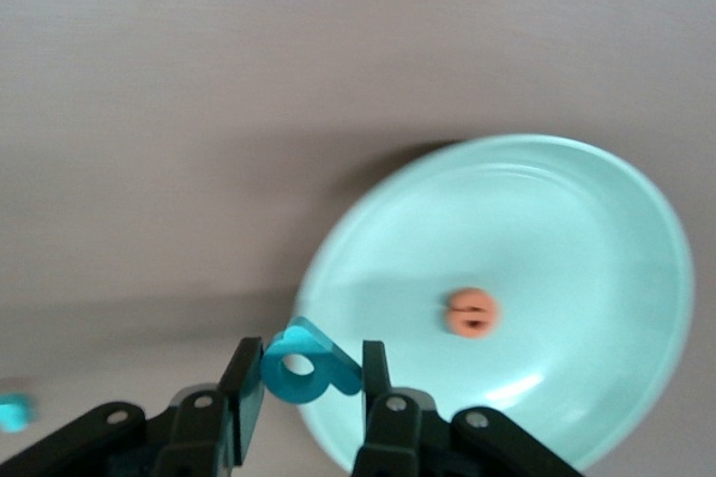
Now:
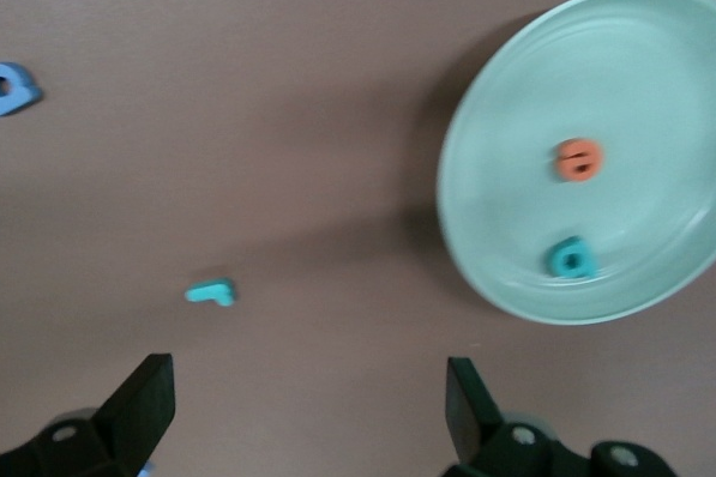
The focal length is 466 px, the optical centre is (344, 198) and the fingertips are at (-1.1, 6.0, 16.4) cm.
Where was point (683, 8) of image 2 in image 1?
[615, 181]
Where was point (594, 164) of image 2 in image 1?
[487, 323]
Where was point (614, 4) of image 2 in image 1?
[546, 154]
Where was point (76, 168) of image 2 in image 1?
out of view
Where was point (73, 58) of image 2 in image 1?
out of view
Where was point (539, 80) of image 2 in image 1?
[454, 208]
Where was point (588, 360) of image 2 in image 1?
out of view
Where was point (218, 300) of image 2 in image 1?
[2, 424]
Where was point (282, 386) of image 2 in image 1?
out of view
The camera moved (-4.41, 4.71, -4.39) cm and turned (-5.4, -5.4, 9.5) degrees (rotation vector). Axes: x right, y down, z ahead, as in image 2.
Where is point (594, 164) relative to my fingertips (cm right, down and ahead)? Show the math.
Match in image 1: (487, 323)
Lens distortion: small
Without the rotation = (487, 323) rotated by (5.4, 5.4, -9.5) degrees = (549, 252)
Parallax in y = 252 - 164 = 88 px
Pixels from centre = 252 - 198 = 54 px
Depth = (focal length * move down - pixels from centre * move ahead) / parallax = (466 * 4.71 - 54 * (-4.39)) / 88 = (2194.86 - (-237.06)) / 88 = 2431.92 / 88 = 27.6 cm
Right of the camera = (x - centre x) * depth / focal length = (594 - 344) * 27.6 / 466 = 14.8 cm
Down from the camera = (y - centre y) * depth / focal length = (164 - 198) * 27.6 / 466 = -2.0 cm
Offset = (right, down, depth) - fingertips = (14.8, -2.0, 27.6) - (-1.1, 6.0, 16.4) = (15.9, -8.0, 11.2) cm
Would the fingertips close on that exact spot? no
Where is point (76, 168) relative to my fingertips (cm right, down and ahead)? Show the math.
Match in image 1: out of view, so can't triangulate
Depth ≈ 26.3 cm
Right of the camera ≈ -15.3 cm
Down from the camera ≈ -1.7 cm
Offset = (right, down, depth) - fingertips = (-15.3, -1.7, 26.3) - (-1.1, 6.0, 16.4) = (-14.2, -7.7, 9.9) cm
Would the fingertips close on that exact spot? no
